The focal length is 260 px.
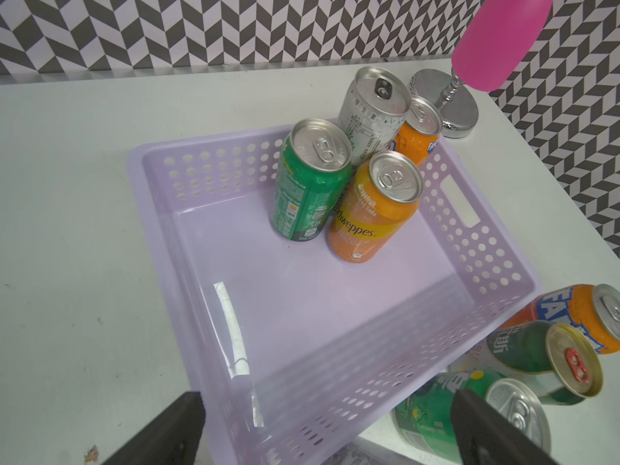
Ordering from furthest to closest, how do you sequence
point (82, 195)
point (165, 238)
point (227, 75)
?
point (227, 75)
point (82, 195)
point (165, 238)

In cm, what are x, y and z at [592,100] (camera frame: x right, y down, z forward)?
(55.0, -24.1, 51.0)

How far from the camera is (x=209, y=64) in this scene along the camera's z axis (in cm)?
41.8

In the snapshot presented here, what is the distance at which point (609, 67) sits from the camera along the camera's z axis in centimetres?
48.2

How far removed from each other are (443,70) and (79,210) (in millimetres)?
712

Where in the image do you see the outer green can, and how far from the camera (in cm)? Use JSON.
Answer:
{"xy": [428, 410], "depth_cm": 20.7}

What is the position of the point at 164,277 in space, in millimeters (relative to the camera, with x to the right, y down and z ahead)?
(-100, 31, 181)

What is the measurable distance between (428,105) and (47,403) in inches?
17.26

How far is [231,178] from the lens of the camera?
29.4 centimetres

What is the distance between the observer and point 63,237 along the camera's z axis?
255mm

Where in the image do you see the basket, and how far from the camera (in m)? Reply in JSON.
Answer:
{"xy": [324, 321], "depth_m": 0.280}

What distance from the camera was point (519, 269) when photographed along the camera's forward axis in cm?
28.6

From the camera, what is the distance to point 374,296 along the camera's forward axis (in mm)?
308

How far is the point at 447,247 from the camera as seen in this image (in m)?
0.361

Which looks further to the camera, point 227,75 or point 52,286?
point 227,75

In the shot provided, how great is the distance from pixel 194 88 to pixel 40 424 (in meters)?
0.370

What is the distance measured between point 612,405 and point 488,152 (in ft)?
1.352

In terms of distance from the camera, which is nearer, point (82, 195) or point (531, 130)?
point (82, 195)

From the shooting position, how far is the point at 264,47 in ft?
1.440
